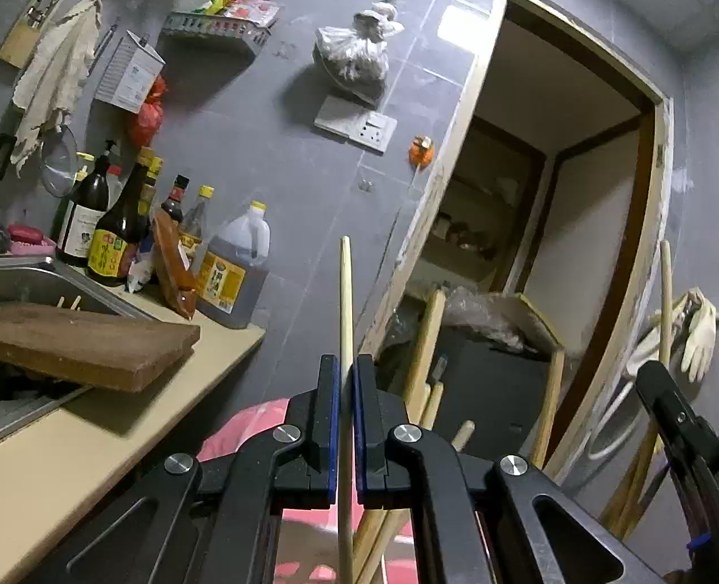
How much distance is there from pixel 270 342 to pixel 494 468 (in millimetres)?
721

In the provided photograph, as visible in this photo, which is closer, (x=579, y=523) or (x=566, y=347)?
(x=579, y=523)

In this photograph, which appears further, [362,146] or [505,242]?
[505,242]

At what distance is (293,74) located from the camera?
0.686 meters

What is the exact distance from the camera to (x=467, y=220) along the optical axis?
204.7 cm

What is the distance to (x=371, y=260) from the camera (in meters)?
0.745

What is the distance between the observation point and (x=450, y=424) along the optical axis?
1166mm

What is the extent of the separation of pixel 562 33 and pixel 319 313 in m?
1.176

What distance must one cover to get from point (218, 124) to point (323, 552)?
2.704ft

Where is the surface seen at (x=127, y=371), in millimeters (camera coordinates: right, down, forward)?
(-176, 63, 218)

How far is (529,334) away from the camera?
124.5 centimetres

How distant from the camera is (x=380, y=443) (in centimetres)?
7.9

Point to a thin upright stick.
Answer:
(346, 303)

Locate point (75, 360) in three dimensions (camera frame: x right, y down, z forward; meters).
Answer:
(-0.227, 0.059, 0.206)

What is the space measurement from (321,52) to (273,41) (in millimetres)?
192

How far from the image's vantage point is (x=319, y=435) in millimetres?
79

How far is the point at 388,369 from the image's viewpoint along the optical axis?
1.714 m

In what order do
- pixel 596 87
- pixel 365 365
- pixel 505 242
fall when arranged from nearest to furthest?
pixel 365 365, pixel 596 87, pixel 505 242
